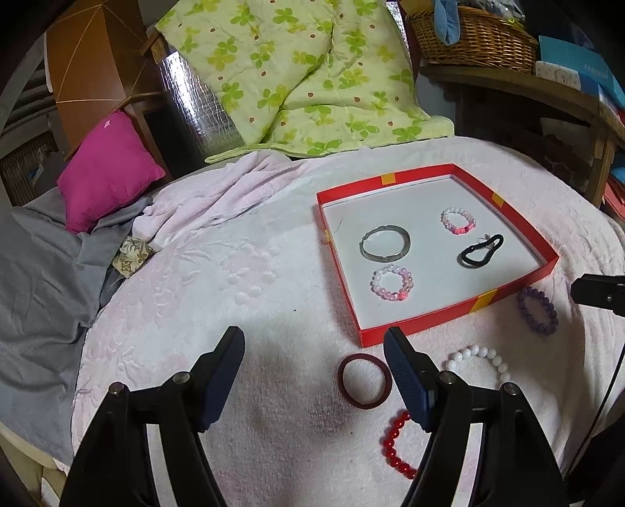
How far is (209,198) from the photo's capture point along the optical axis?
1.650 feet

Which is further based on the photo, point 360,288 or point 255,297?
point 255,297

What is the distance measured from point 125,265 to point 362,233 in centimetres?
54.7

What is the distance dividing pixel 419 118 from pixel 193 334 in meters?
0.927

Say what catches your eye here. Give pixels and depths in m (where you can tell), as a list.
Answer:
- red tray (418, 322): 0.189 m
- wicker basket (473, 37)
- purple bead bracelet (537, 315)
- silver bangle (385, 242)
- black hair tie (479, 251)
- maroon ring (364, 380)

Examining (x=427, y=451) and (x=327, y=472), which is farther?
(x=327, y=472)

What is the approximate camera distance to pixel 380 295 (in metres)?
0.239

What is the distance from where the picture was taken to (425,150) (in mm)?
516

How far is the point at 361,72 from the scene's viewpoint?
26.05 inches

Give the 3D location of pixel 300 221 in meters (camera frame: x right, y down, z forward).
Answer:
(-0.018, -0.076, 0.388)

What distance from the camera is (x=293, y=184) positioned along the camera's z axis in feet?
1.725

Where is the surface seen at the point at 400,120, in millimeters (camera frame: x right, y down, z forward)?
(299, -500, 661)

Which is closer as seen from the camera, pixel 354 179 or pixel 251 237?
pixel 251 237

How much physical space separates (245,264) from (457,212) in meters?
0.321

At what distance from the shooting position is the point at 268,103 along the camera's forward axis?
0.689 meters

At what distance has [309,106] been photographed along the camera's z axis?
70.5 cm

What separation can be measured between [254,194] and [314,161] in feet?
0.623

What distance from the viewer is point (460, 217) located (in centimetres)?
28.9
